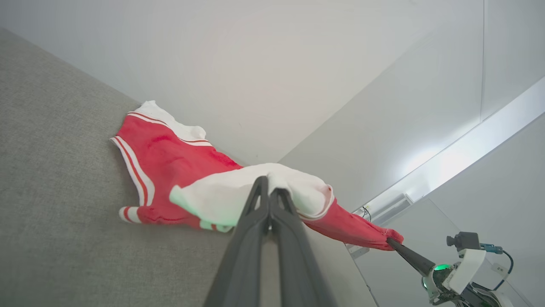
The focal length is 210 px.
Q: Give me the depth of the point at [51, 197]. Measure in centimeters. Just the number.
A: 17.1
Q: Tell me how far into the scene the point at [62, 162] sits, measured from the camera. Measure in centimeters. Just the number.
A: 19.6
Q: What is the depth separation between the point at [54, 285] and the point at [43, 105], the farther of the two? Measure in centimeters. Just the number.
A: 8.1
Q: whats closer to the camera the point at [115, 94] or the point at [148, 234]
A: point at [148, 234]
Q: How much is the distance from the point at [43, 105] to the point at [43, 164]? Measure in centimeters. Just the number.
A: 8.5
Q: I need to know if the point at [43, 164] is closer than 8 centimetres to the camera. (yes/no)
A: No
